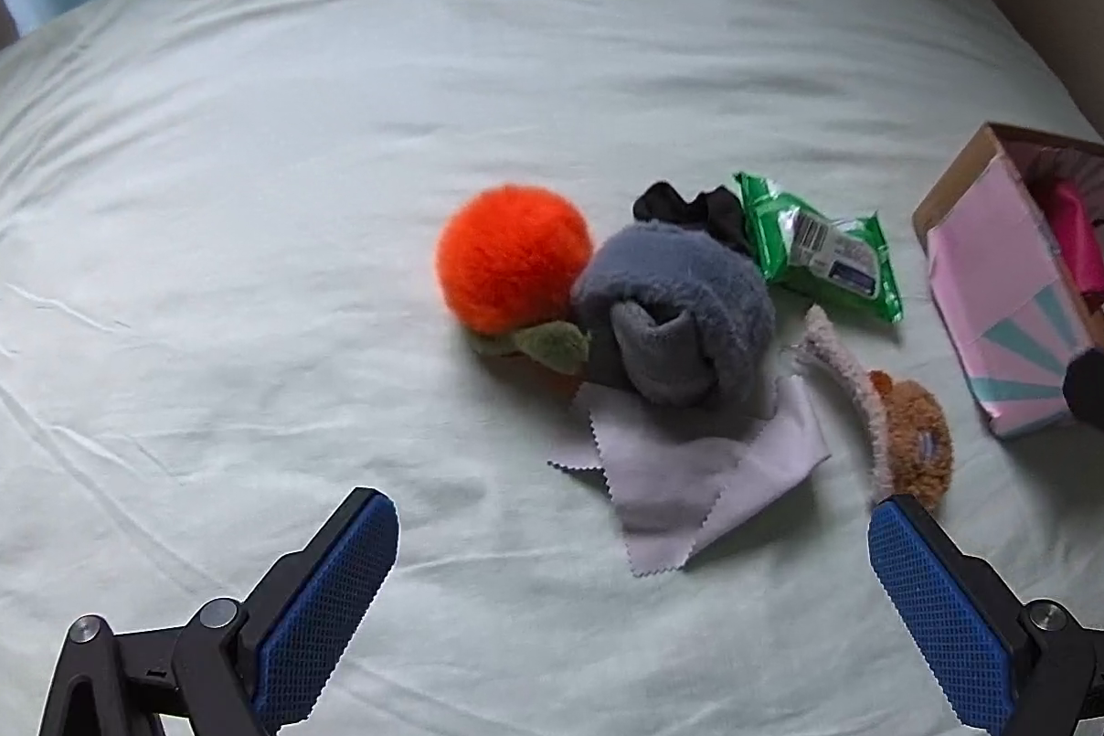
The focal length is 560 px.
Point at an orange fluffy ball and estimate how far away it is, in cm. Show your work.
Position in the image: (513, 266)
Endpoints: (437, 279), (590, 235)
Size in pixels = sqrt((590 - 437)**2 + (279 - 235)**2) = 159 px
Real size ~ 7.2 cm
Distance = focal length * real size / size in pixels = 560 * 7.2 / 159 = 25.4 cm
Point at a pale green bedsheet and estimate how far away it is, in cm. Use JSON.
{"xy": [270, 143], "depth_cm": 30.2}
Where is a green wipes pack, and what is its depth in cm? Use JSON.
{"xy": [828, 252], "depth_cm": 29.3}
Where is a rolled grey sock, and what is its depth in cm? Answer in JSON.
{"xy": [677, 321], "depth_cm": 21.6}
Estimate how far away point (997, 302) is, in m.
0.285
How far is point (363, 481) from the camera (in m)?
0.234
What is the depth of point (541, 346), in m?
0.239
